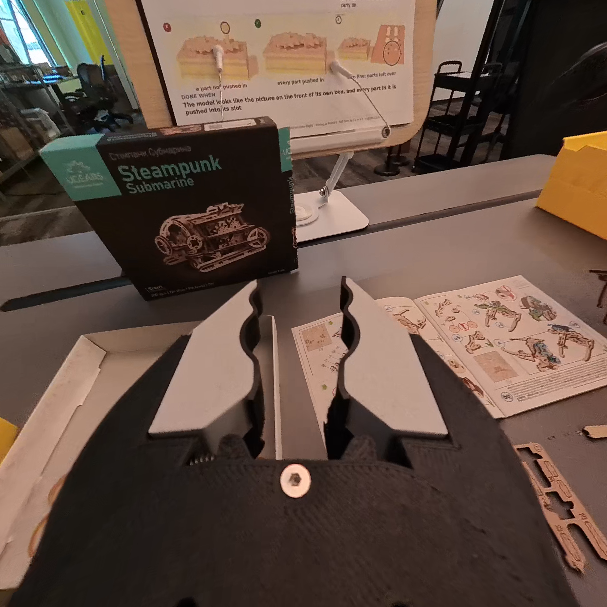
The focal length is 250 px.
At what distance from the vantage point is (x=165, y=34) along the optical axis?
24.2cm

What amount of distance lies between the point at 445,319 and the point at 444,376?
0.233 m

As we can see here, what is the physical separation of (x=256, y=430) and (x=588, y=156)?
0.560 metres

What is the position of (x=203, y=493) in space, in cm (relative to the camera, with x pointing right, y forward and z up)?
(-1.9, 4.9, -3.6)

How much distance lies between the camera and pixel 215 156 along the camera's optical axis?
0.752ft

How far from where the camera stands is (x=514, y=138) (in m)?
0.732

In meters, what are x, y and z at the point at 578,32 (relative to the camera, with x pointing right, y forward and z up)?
(0.708, 0.656, 0.699)

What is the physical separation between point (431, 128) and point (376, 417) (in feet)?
8.710

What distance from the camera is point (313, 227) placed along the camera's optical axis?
42.6cm

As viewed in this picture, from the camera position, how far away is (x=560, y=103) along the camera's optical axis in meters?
0.222

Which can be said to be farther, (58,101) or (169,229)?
(58,101)

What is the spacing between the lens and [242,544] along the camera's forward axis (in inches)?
1.67

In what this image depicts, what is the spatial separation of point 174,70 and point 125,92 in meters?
6.891

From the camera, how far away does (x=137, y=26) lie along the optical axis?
0.235 m

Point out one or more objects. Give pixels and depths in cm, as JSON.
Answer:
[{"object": "dark model box", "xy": [184, 210], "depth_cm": 25.5}, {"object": "white cardboard tray", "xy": [88, 345], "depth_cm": 24.9}, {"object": "instruction board", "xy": [279, 59], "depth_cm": 27.0}, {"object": "open instruction booklet", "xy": [476, 345], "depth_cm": 25.6}]

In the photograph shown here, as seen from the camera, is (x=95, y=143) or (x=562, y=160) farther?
(x=562, y=160)

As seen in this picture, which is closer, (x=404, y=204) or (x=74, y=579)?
(x=74, y=579)

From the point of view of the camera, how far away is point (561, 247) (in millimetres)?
365
